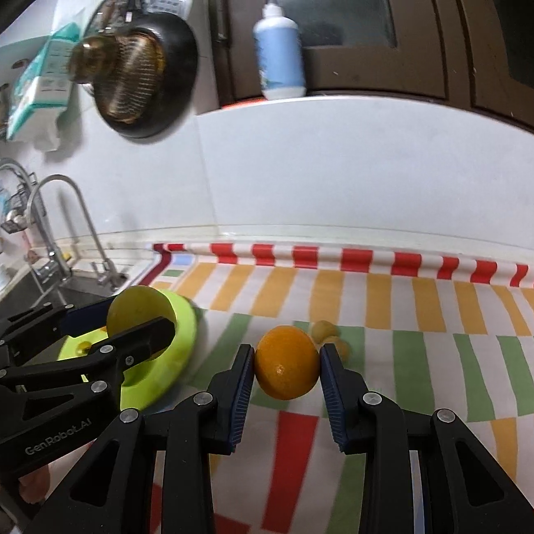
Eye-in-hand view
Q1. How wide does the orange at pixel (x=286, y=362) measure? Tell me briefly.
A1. 3.0 centimetres wide.

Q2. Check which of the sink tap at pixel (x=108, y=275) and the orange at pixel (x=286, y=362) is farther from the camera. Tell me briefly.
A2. My answer is the sink tap.

